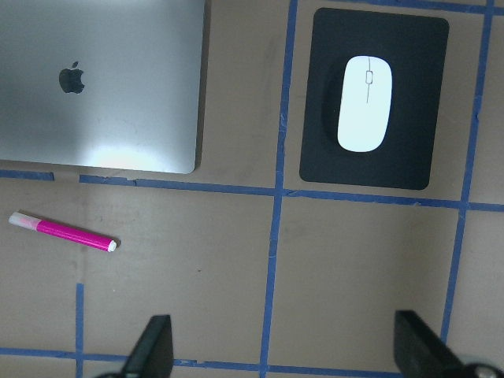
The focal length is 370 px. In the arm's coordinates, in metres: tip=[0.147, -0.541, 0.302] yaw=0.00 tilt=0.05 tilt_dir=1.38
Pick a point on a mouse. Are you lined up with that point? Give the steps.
Mouse: pixel (366, 94)
Where the gripper would land: (261, 220)
Offset right in the picture ≈ 0.124 m
Offset up in the picture ≈ 0.149 m
Picture right, in the arm's axes = (cos(yaw), sin(yaw)) = (cos(0.00), sin(0.00)) = (1.000, 0.000)
Picture up, in the arm's axes = (-sin(yaw), cos(yaw)) = (0.000, 1.000)
Move = offset right · picture right + offset up · picture up = 0.124 · (1.000, 0.000) + 0.149 · (0.000, 1.000) = (0.124, 0.149) m
Target = tip + move = (0.147, -0.541) + (0.124, 0.149) = (0.271, -0.392) m
Length of the move = √(0.124² + 0.149²) = 0.194 m
Lined up (within 0.02 m)? 0.194 ≥ 0.02, so no
